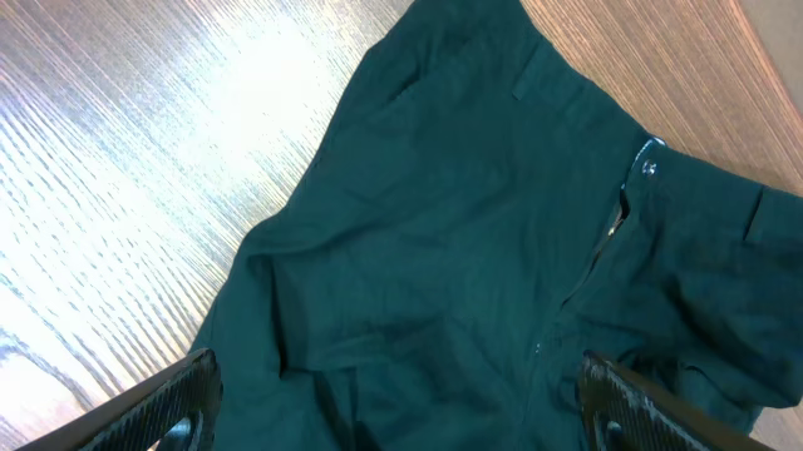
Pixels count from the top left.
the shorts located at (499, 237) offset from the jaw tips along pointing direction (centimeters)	21.5
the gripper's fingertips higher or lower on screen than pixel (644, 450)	higher
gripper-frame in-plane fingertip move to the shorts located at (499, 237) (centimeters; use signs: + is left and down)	(-7.7, 7.7)
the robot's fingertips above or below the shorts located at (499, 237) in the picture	below
